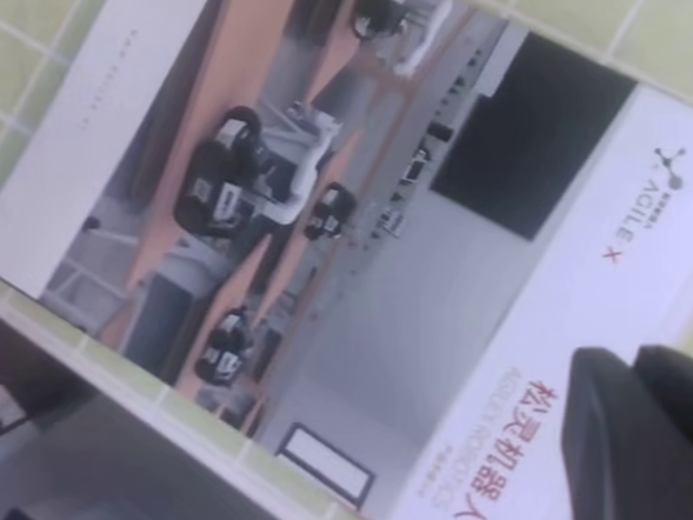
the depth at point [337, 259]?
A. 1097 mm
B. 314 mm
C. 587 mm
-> B
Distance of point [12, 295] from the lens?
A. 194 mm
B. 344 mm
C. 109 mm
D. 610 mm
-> B
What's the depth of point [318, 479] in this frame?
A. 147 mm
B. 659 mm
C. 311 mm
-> C
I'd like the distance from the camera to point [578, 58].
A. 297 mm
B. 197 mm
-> A
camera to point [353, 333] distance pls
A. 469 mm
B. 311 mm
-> B
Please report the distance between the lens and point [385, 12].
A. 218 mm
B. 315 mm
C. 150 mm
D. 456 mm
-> B
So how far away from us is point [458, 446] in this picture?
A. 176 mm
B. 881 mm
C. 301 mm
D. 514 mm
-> C
